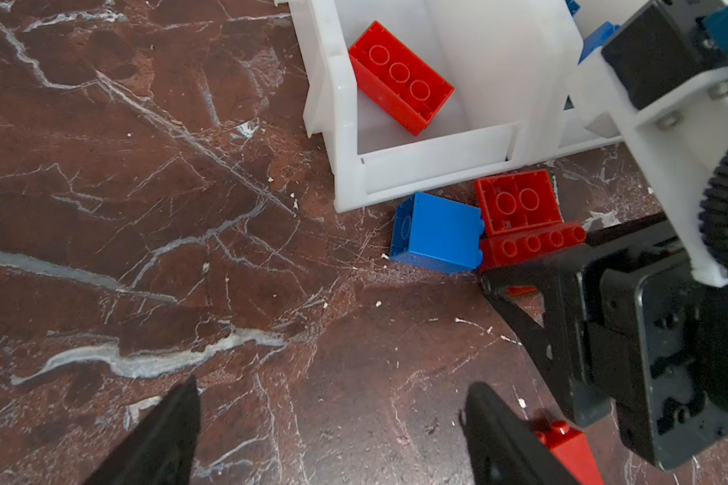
From the camera's view, which way should the gripper move to get away from the blue lego @ 436,226: left or right?

left

Suppose the image is a map with north at the top. Is the blue lego @ 436,226 north of the red lego @ 399,82?

no

Suppose a grasp at the current spot misses the blue lego @ 436,226. Seen from the camera, which side of the blue lego @ 436,226 did the empty grasp land on, left or right?

left

With scissors working up from the picture's bottom, which of the red lego @ 399,82 or the blue lego @ 436,226 do they reach first?

the blue lego

